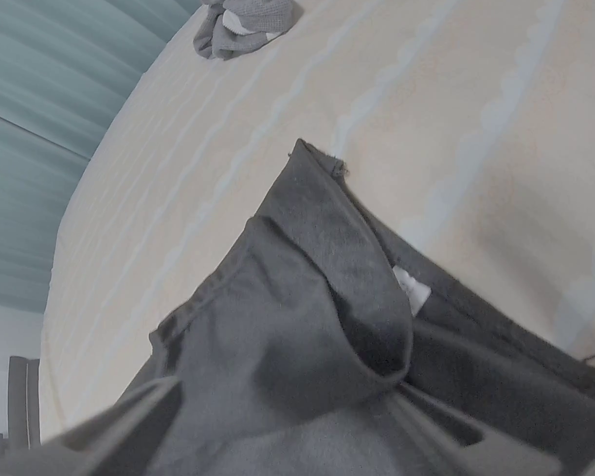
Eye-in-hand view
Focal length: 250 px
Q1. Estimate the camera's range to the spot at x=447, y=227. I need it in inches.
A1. About 4 in from the camera.

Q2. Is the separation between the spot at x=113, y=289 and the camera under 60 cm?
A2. yes

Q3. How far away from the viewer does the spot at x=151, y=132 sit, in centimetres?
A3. Approximately 40 cm.

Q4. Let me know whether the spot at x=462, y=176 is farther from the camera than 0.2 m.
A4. no

